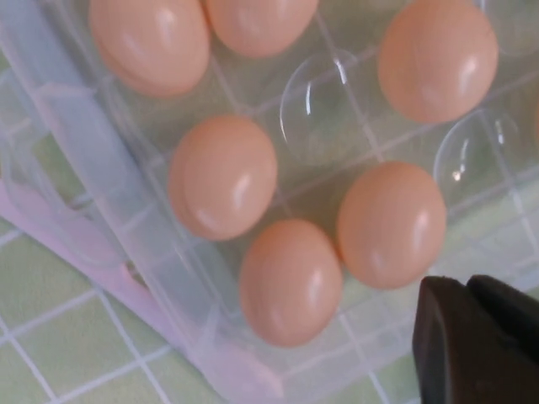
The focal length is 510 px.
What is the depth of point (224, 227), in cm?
18.5
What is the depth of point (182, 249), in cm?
21.7
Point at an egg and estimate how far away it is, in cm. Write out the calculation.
Pixel: (392, 223)
Opposite edges: (391, 162), (391, 289)
Size in the image = 289 - 162 = 127 px
Real size ≈ 4.8 cm
Distance = focal length * real size / size in the image = 510 * 4.8 / 127 = 19.3 cm
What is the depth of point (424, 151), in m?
0.215
